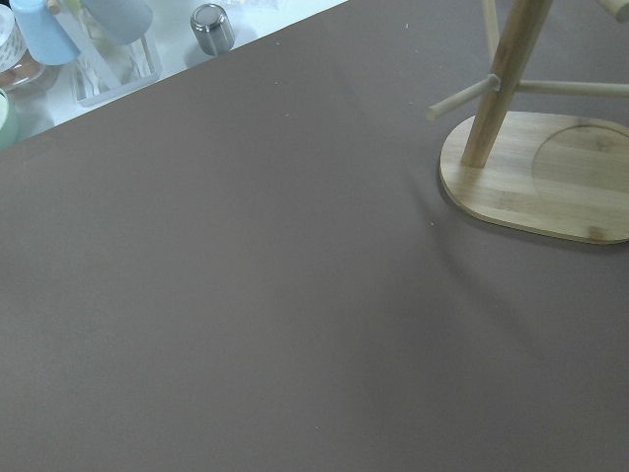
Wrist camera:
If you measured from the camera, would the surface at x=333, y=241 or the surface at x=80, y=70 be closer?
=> the surface at x=333, y=241
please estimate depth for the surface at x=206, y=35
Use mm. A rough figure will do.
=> approximately 697 mm
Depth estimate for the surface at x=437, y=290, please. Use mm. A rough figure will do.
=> approximately 437 mm
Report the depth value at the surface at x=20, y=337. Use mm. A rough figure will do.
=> approximately 470 mm
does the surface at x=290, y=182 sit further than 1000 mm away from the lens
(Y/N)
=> N
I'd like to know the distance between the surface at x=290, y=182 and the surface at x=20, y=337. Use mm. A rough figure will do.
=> approximately 323 mm
